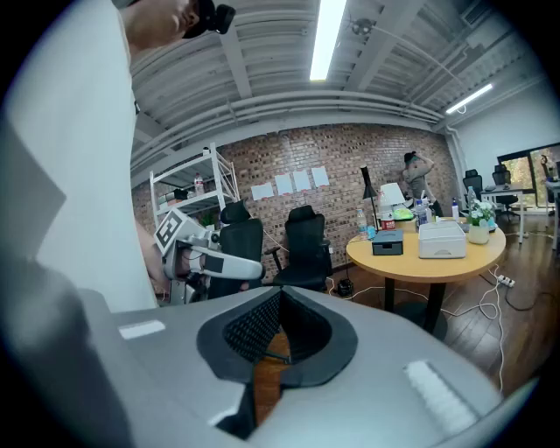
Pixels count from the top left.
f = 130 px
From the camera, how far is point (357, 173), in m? 1.792 meters
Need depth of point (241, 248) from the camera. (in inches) 34.2 inches
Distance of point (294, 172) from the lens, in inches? 71.6 inches
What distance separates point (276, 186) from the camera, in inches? 72.0 inches
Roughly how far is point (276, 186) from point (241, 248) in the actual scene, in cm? 120.0 centimeters
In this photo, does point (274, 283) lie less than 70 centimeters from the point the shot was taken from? Nope
